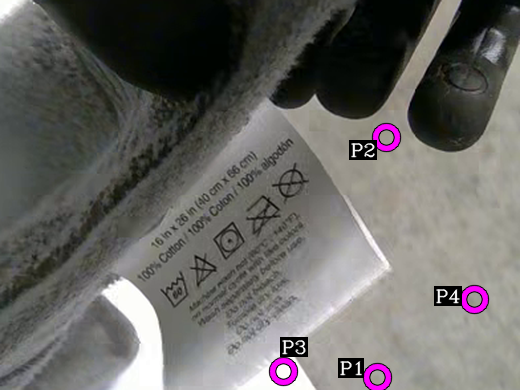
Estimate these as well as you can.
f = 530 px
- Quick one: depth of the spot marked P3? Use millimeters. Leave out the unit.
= 831
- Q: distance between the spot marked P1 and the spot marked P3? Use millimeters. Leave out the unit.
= 148
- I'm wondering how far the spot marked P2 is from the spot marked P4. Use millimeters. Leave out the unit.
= 278
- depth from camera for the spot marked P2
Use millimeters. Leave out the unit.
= 830
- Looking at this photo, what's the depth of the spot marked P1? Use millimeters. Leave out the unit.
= 834
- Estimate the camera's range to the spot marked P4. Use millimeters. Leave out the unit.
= 776
